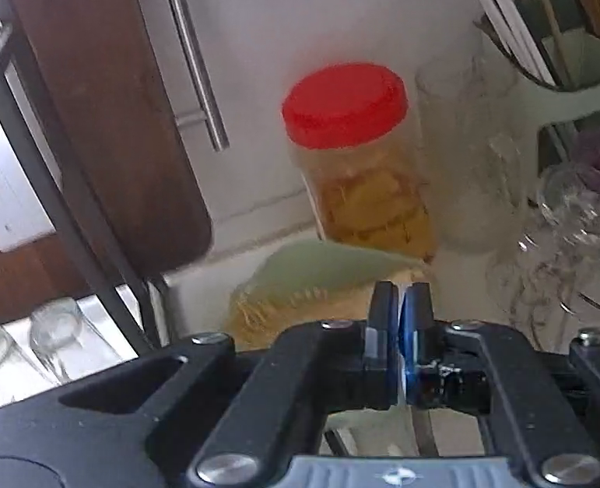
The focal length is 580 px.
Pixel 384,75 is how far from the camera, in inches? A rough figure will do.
Approximately 16 in.
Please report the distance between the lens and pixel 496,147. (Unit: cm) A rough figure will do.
Approximately 39 cm.
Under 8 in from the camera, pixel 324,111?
No.
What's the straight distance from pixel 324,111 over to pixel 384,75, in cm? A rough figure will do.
Approximately 6 cm.
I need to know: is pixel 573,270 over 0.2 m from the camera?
Yes.
